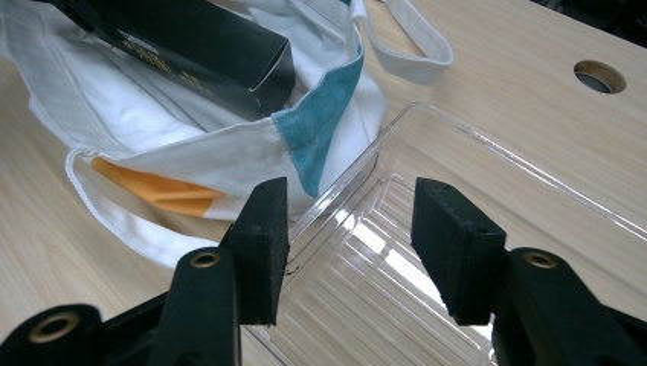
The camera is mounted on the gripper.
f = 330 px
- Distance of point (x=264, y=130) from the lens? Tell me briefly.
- Close to 6.5 inches.
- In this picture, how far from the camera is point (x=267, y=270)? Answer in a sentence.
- I'd estimate 2.9 inches.
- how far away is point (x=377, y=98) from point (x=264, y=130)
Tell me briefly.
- Looks like 5.0 inches.
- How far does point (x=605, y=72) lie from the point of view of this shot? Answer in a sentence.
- It's roughly 13.8 inches from the lens.
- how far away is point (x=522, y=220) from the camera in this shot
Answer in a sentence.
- I'd estimate 9.8 inches.
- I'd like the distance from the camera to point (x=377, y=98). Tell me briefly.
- Roughly 10.3 inches.
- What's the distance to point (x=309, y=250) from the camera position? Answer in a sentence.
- The depth is 9.0 inches.
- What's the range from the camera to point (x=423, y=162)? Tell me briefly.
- 10.7 inches or so.
